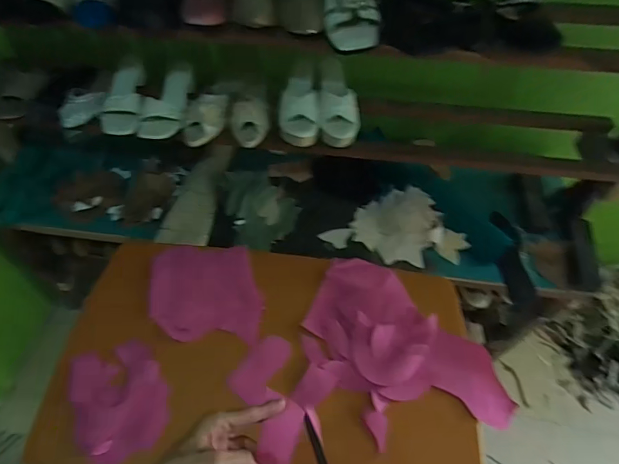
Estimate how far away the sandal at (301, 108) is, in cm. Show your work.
Edge pixels: (299, 58), (298, 147)
Actual span ~ 19.6 cm
Apparent span = sqrt((299 - 298)**2 + (147 - 58)**2) = 89 px
Focal length ~ 420 px
Distance = focal length * actual span / apparent span = 420 * 19.6 / 89 = 92.5 cm
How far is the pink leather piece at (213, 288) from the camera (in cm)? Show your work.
Edge pixels: (148, 298), (262, 298)
Actual span ~ 23.6 cm
Apparent span = 262 - 148 = 114 px
Distance = focal length * actual span / apparent span = 420 * 23.6 / 114 = 86.9 cm
